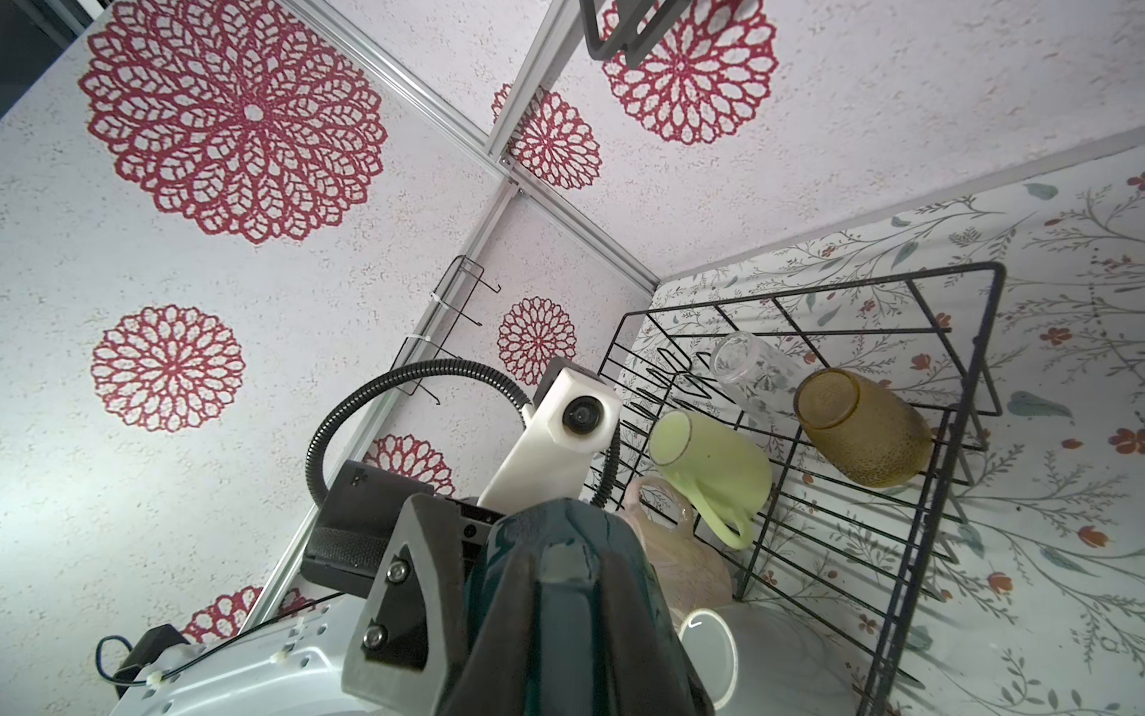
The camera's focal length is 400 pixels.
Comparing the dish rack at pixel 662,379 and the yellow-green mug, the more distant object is the dish rack.
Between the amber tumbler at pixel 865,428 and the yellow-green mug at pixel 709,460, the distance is 123 mm.
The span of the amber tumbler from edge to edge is 66 mm.
